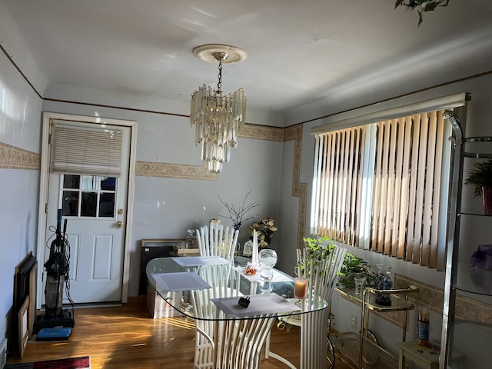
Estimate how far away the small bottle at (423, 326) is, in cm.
271.7
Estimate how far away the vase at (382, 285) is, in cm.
306.4
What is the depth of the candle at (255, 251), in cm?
306.6
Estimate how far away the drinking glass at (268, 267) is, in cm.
297.9
